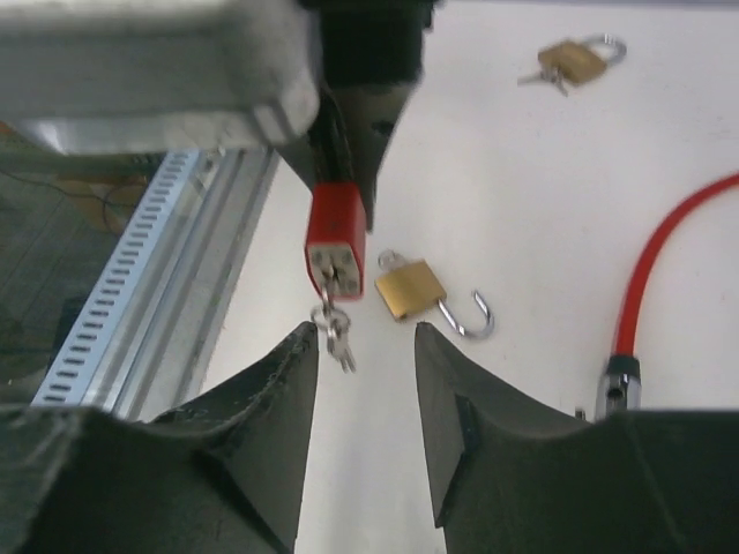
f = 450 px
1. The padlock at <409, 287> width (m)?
Approximately 0.048 m.
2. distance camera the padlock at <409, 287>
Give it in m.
Around 0.367 m.
